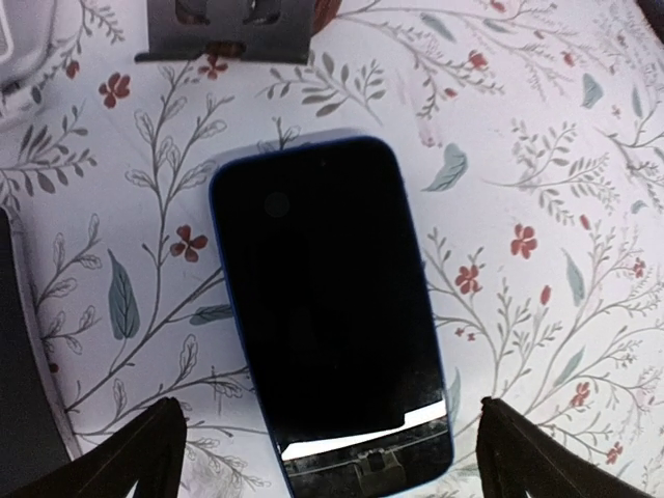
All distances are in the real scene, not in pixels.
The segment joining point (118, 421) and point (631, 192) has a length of 301 mm.
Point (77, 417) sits 113 mm from the camera.
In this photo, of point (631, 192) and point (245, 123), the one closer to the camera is point (245, 123).
